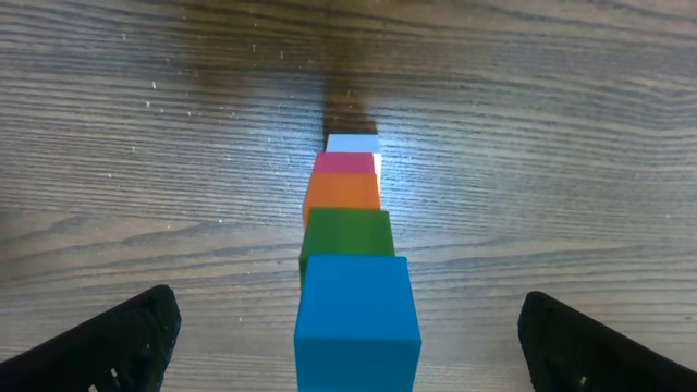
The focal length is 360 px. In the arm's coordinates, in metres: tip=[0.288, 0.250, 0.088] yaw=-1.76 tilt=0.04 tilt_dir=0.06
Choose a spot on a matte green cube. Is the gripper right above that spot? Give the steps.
Matte green cube: pixel (346, 232)
Spot straight below the gripper: (348, 309)
Error right in the image ≈ -0.001 m
Error up in the image ≈ 0.014 m
Image right, in the arm's axes = (cos(yaw), sin(yaw)) = (cos(-1.76), sin(-1.76)) = (-0.188, -0.982)
Image up, in the arm's axes = (-sin(yaw), cos(yaw)) = (0.982, -0.188)
Move = error right × image right + error up × image up = -0.001 × (-0.188, -0.982) + 0.014 × (0.982, -0.188) = (0.014, -0.002) m
Goal = tip + move = (0.288, 0.250) + (0.014, -0.002) = (0.302, 0.248) m
Length of the move = √(0.014² + (-0.002)²) = 0.014 m
Lined up (within 0.02 m)? 0.014 < 0.02, so yes
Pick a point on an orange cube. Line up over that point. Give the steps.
Orange cube: pixel (338, 190)
Spot straight below the gripper: (348, 309)
Error right in the image ≈ -0.005 m
Error up in the image ≈ 0.018 m
Image right, in the arm's axes = (cos(yaw), sin(yaw)) = (cos(-1.76), sin(-1.76)) = (-0.188, -0.982)
Image up, in the arm's axes = (-sin(yaw), cos(yaw)) = (0.982, -0.188)
Move = error right × image right + error up × image up = -0.005 × (-0.188, -0.982) + 0.018 × (0.982, -0.188) = (0.019, 0.002) m
Goal = tip + move = (0.288, 0.250) + (0.019, 0.002) = (0.307, 0.252) m
Length of the move = √(0.019² + 0.002²) = 0.019 m
Already lined up (within 0.02 m)? 0.019 < 0.02, so yes
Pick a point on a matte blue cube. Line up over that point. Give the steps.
Matte blue cube: pixel (366, 346)
Spot straight below the gripper: (348, 309)
Error right in the image ≈ 0.004 m
Error up in the image ≈ 0.006 m (measured parallel to the ground, though from here the point appears below the landing spot)
Image right, in the arm's axes = (cos(yaw), sin(yaw)) = (cos(-1.76), sin(-1.76)) = (-0.188, -0.982)
Image up, in the arm's axes = (-sin(yaw), cos(yaw)) = (0.982, -0.188)
Move = error right × image right + error up × image up = 0.004 × (-0.188, -0.982) + 0.006 × (0.982, -0.188) = (0.005, -0.005) m
Goal = tip + move = (0.288, 0.250) + (0.005, -0.005) = (0.293, 0.245) m
Length of the move = √(0.005² + (-0.005)²) = 0.007 m
Already lined up (within 0.02 m)? 0.007 < 0.02, so yes
